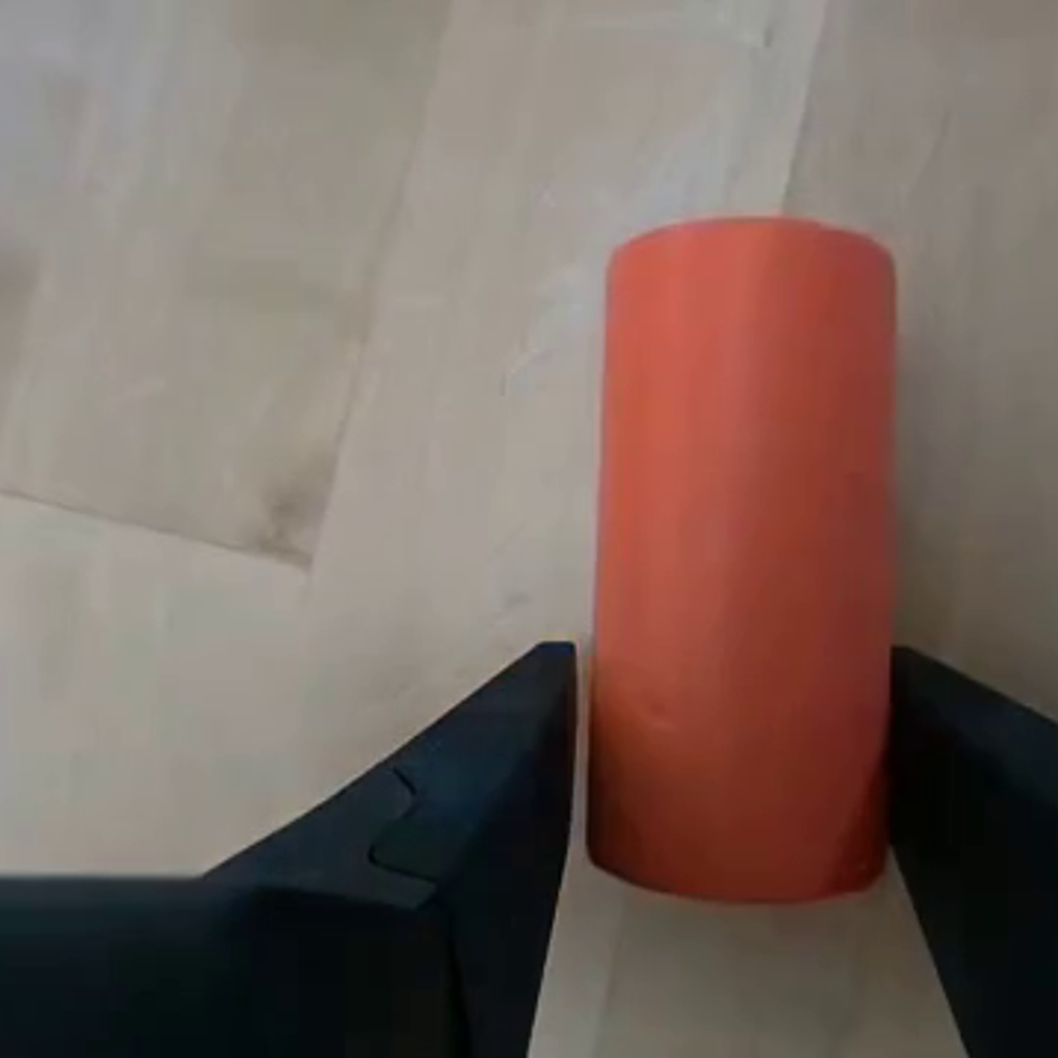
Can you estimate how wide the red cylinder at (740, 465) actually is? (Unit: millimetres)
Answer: About 27 mm, judging by the image.
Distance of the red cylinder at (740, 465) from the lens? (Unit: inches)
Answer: Its depth is about 3.2 in.
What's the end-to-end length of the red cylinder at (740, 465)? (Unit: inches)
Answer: It's about 2.3 in long.
